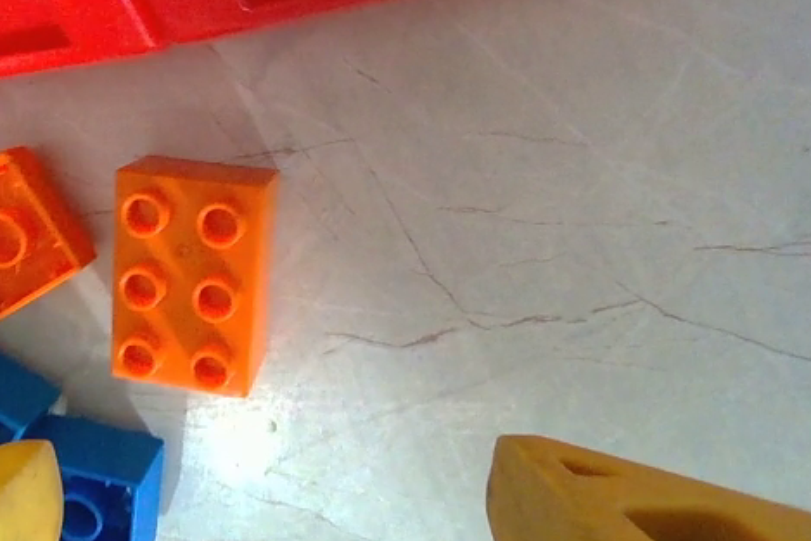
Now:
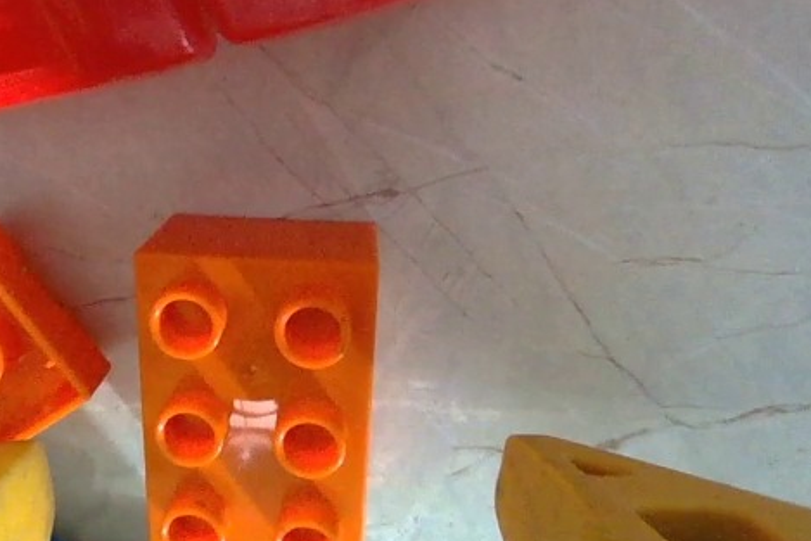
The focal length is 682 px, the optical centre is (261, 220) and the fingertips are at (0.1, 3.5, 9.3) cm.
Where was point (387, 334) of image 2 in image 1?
[284, 248]
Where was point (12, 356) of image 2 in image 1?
[32, 240]
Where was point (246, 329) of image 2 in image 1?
[181, 223]
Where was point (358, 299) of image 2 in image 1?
[251, 207]
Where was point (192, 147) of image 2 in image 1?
[161, 111]
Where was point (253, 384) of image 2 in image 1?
[182, 260]
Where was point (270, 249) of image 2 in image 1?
[201, 175]
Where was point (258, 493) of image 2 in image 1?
[180, 332]
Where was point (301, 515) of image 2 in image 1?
[207, 348]
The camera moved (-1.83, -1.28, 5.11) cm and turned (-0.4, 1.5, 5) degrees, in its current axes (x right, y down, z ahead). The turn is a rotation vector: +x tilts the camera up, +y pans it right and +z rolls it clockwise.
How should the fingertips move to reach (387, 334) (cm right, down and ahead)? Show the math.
Same point in image 1: (284, 248)
Lens distortion: small
Corrected for the turn = (284, 248) rotated by (0.4, -1.5, -5) degrees = (268, 242)
Parallax in x = 268 - 387 = -119 px
Pixels from centre = 268 - 261 = 7 px
Depth = (focal length * move right - pixels from centre * move ahead) / parallax = (682 * (-1.83) - 7 * 5.11) / (-119) = (-1248.06 - 35.77) / (-119) = -1283.83 / (-119) = 10.8 cm
Right of the camera = (x - centre x) * depth / focal length = (387 - 261) * 10.8 / 682 = 2.0 cm
Down from the camera = (y - centre y) * depth / focal length = (334 - 220) * 10.8 / 682 = 1.8 cm
Offset = (right, down, depth) - fingertips = (2.0, 1.8, 10.8) - (0.1, 3.5, 9.3) = (1.9, -1.7, 1.5) cm
Between the fingers? no
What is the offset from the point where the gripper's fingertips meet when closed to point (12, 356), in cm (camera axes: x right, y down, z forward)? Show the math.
Same point in image 1: (32, 240)
Lens distortion: small
Corrected for the turn = (32, 240) rotated by (0.4, -1.5, -5) degrees = (14, 256)
Parallax in y = 256 - 356 = -100 px
Pixels from centre = 256 - 220 = 36 px
Depth = (focal length * move down - pixels from centre * move ahead) / parallax = (682 * (-1.28) - 36 * 5.11) / (-100) = (-872.96 - 183.96) / (-100) = -1056.92 / (-100) = 10.6 cm
Right of the camera = (x - centre x) * depth / focal length = (12 - 261) * 10.6 / 682 = -3.9 cm
Down from the camera = (y - centre y) * depth / focal length = (356 - 220) * 10.6 / 682 = 2.1 cm
Offset = (right, down, depth) - fingertips = (-3.9, 2.1, 10.6) - (0.1, 3.5, 9.3) = (-4.0, -1.4, 1.3) cm
Between the fingers? no
